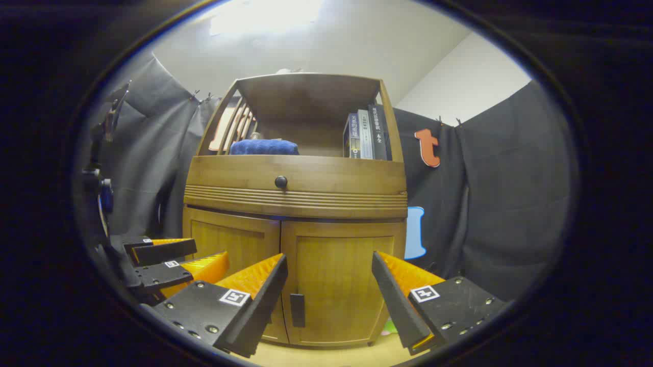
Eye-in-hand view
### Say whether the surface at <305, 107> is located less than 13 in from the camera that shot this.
no

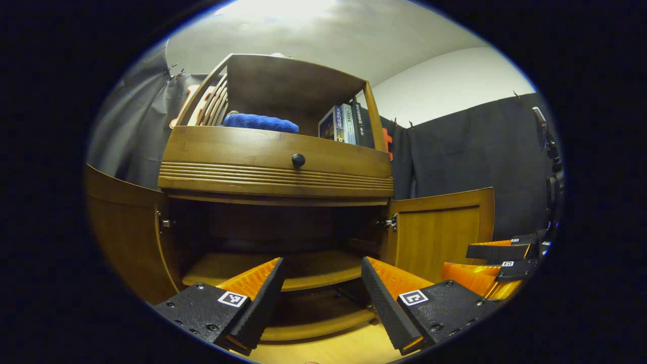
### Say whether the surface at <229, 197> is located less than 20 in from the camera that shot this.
yes

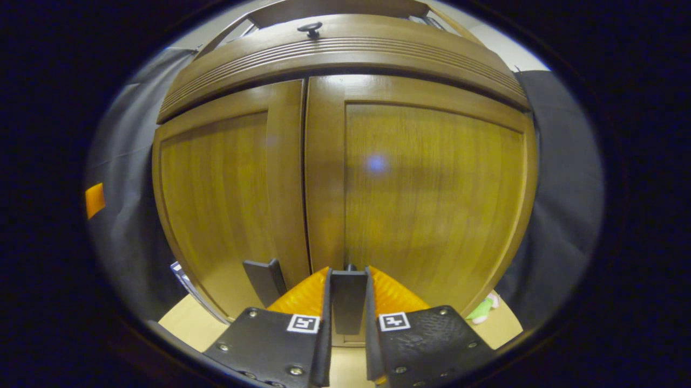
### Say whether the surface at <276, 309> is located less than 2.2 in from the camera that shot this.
no

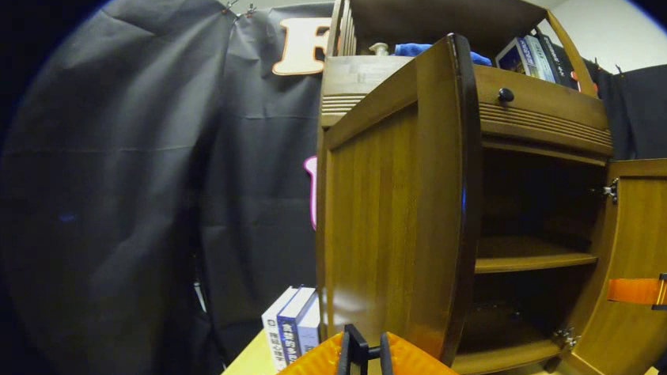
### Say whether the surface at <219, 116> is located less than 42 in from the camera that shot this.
yes

